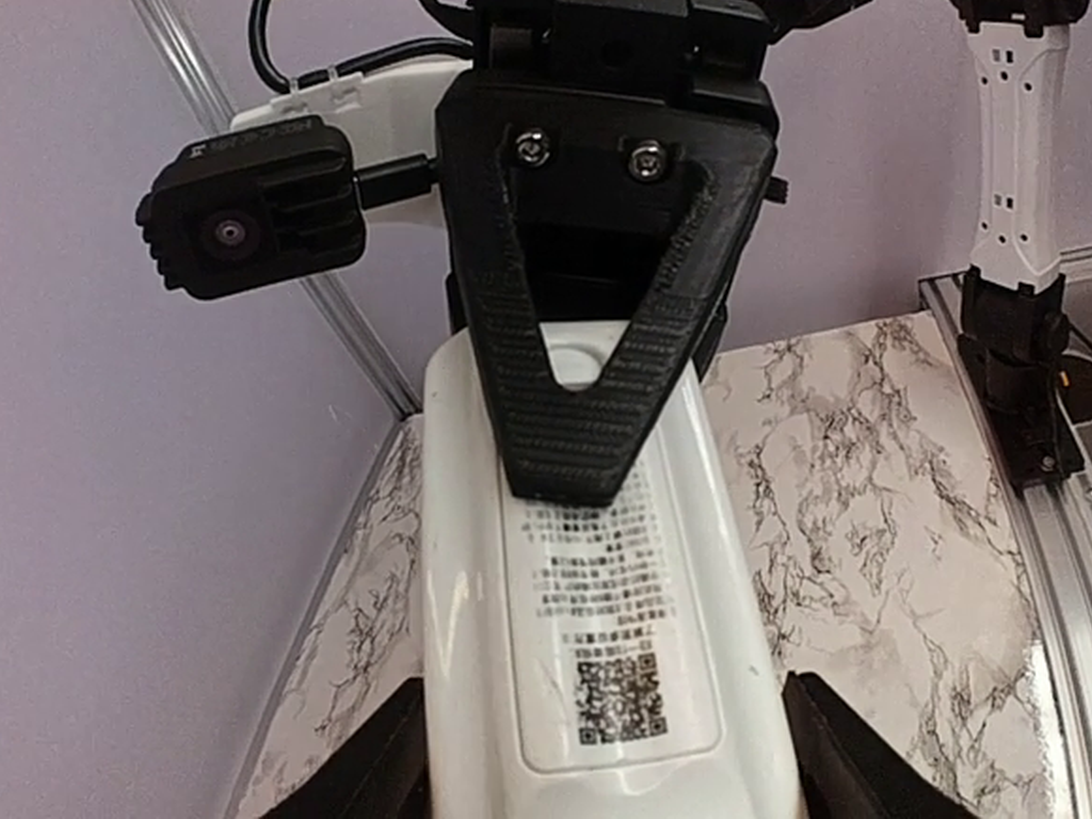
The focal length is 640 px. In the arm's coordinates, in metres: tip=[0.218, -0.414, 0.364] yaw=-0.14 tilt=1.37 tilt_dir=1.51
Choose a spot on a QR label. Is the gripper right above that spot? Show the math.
QR label: at (620, 705)
Going straight down, the gripper lands at: (611, 710)
Offset right in the image ≈ 0.010 m
Offset up in the image ≈ -0.011 m
Image right, in the arm's axes = (cos(yaw), sin(yaw)) = (cos(-0.14), sin(-0.14)) = (0.990, -0.140)
Image up, in the arm's axes = (-sin(yaw), cos(yaw)) = (0.140, 0.990)
Move = offset right × image right + offset up × image up = 0.010 × (0.990, -0.140) + (-0.011) × (0.140, 0.990) = (0.008, -0.012) m
New position = tip + move = (0.218, -0.414) + (0.008, -0.012) = (0.226, -0.426) m
Length of the move = √(0.008² + (-0.012)²) = 0.014 m
Lined up (within 0.02 m)? 0.014 < 0.02, so yes
